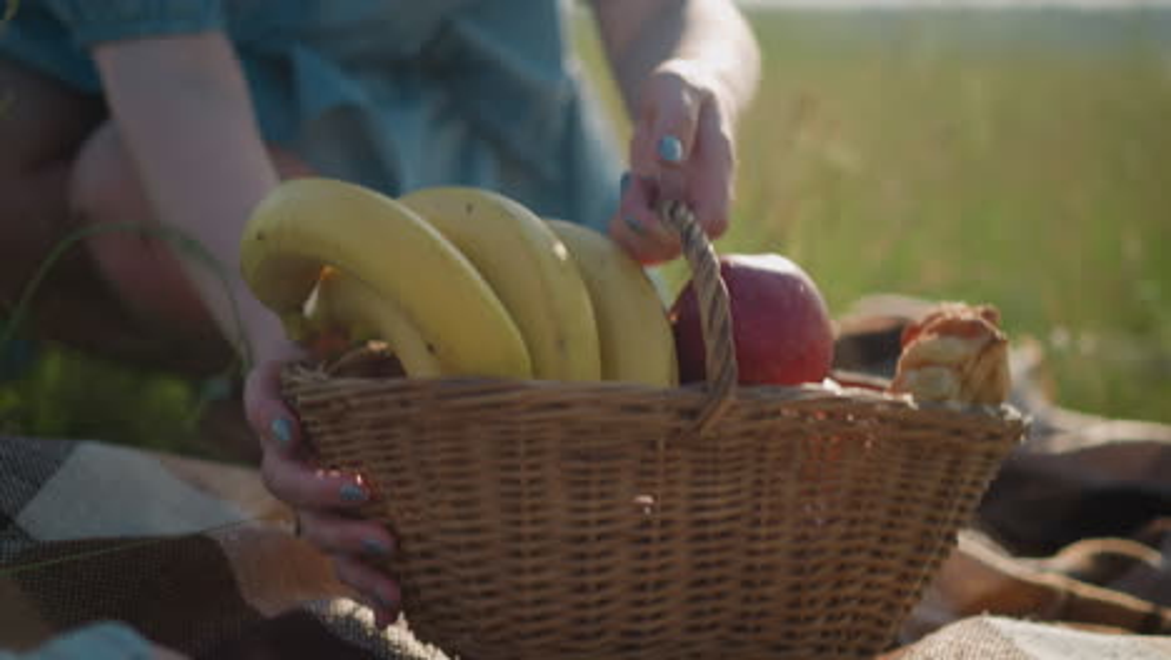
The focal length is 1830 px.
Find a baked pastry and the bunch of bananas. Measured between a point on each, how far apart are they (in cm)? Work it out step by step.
Baked pastry: pixel (954, 356), depth ≈ 88.1 cm
Bunch of bananas: pixel (456, 283), depth ≈ 82.1 cm
Gap in the image plane ≈ 23.8 cm
Depth gap = 88.1 - 82.1 = 6.0 cm
Distance = sqrt(gap in the image plane^2 + depth gap^2) = sqrt(23.8^2 + 6.0^2) = 24.5 cm
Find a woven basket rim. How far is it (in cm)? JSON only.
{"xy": [639, 388], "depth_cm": 79.8}
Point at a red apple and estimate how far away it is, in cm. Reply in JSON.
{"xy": [761, 323], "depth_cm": 90.7}
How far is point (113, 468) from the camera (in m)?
1.037
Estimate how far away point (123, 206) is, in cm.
123.4
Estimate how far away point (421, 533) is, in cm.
85.5
